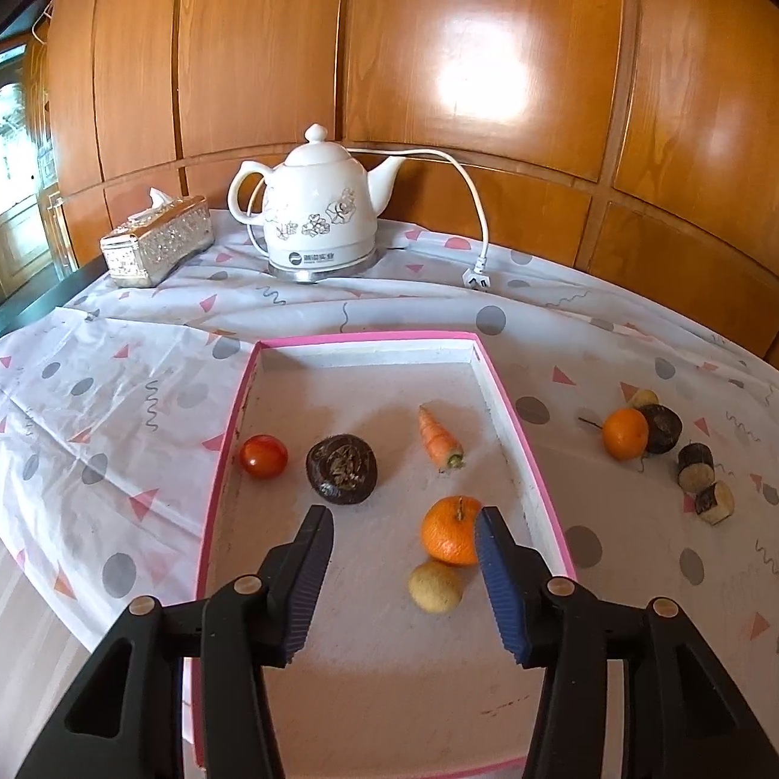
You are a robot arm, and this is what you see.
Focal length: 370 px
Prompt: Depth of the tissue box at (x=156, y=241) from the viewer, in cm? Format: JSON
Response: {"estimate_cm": 41.3}

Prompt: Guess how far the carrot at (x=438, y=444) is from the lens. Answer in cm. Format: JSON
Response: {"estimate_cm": 23.3}

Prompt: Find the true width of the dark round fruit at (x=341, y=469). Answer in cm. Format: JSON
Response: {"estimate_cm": 4.3}

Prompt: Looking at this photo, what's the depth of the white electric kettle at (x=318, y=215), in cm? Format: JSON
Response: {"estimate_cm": 37.0}

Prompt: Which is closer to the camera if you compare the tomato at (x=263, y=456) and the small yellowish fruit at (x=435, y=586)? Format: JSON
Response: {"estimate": "small yellowish fruit"}

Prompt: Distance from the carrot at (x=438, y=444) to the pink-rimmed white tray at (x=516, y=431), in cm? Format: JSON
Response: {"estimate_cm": 5.2}

